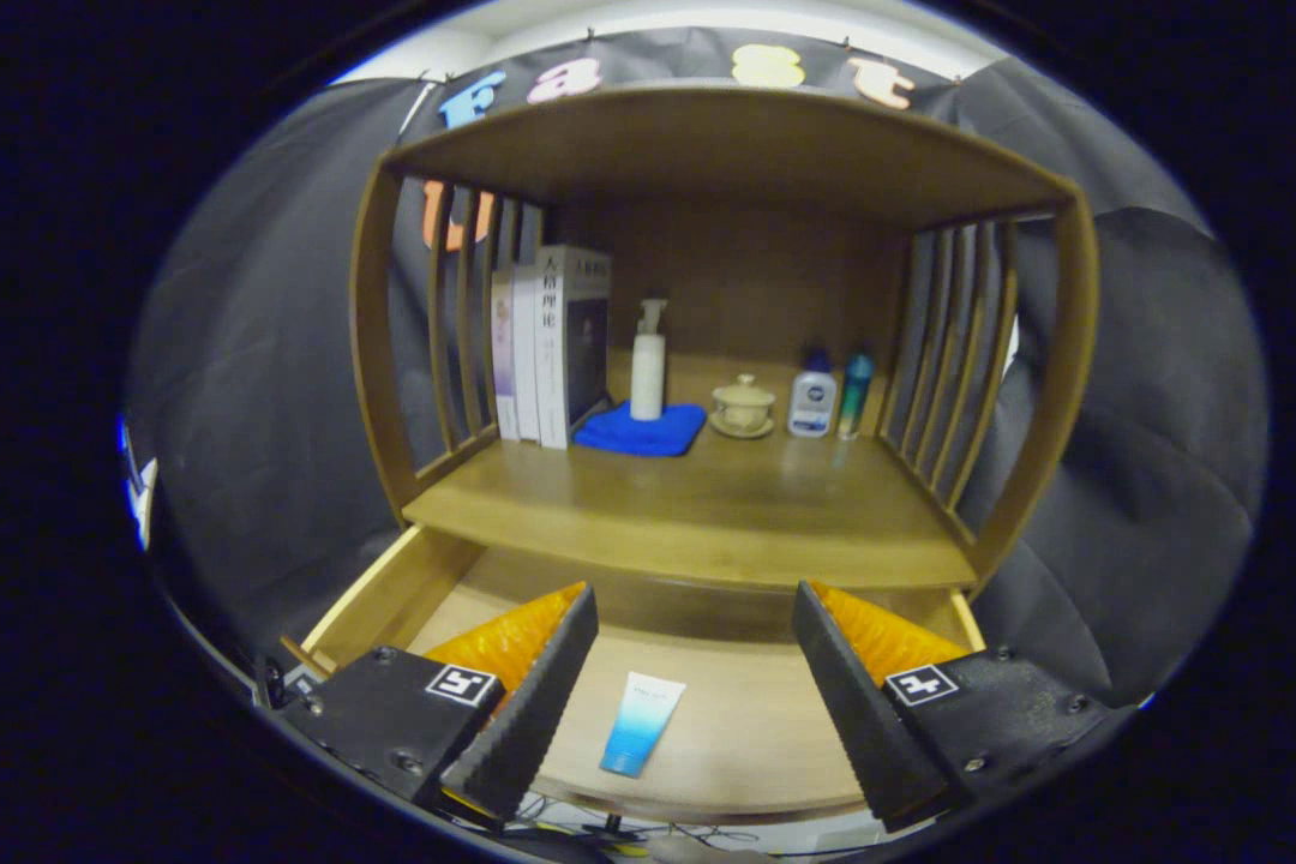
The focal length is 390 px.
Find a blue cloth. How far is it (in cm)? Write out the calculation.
Pixel: (613, 433)
Endpoints: (582, 427), (699, 431)
Size in the image = sqrt((699 - 582)^2 + (431 - 427)^2) = 117 px
Physical size ≈ 14.9 cm
Depth = focal length * physical size / size in the image = 390 * 14.9 / 117 = 49.7 cm
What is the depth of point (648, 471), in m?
0.414
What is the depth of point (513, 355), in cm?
40.6
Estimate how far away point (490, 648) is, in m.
0.082
